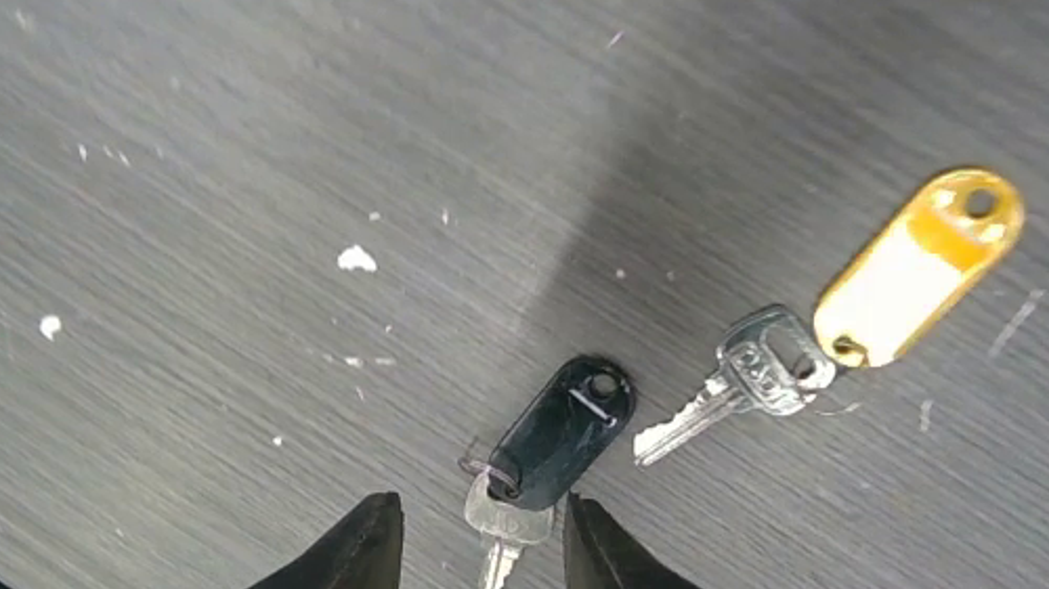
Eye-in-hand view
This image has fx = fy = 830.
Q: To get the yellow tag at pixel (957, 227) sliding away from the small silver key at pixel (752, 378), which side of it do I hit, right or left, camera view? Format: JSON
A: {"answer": "left"}
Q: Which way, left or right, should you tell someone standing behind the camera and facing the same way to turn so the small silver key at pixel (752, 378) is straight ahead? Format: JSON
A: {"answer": "right"}
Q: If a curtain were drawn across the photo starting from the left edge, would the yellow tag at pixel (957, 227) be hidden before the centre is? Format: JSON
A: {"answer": "no"}
